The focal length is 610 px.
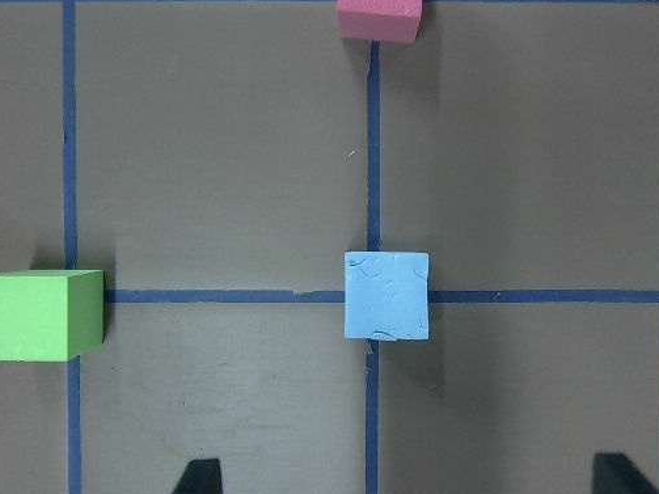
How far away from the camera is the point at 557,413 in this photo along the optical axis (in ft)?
1.580

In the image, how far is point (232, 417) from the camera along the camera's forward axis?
49.3cm

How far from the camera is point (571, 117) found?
47.5 centimetres

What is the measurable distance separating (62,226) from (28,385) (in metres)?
0.132

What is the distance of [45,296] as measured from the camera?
436 mm

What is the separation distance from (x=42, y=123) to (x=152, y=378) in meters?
0.220

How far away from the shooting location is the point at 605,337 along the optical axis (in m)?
0.479

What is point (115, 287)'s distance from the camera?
1.622 ft

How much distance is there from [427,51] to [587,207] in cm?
17.8

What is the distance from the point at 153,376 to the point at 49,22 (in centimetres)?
29.3

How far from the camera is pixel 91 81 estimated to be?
0.490 m

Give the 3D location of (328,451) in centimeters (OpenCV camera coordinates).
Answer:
(-0.1, 16.5, 49.0)

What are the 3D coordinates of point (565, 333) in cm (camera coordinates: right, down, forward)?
(18.9, 6.9, 48.0)

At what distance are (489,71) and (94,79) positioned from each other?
31.2 centimetres

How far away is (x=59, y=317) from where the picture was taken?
1.432ft

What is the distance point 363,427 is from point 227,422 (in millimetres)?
110

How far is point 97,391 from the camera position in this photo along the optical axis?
19.57 inches

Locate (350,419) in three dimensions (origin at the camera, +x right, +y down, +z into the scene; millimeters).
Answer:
(17, 140, 489)
